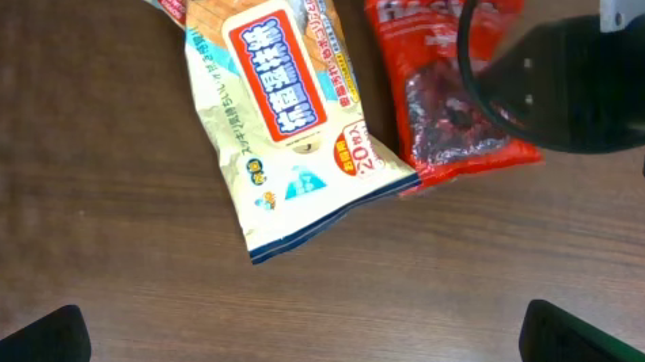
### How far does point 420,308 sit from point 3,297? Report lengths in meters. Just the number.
0.319

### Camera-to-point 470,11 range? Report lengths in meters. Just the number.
0.307

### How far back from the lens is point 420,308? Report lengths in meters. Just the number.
0.359

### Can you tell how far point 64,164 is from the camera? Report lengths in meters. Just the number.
0.325

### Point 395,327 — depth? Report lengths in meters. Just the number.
0.357

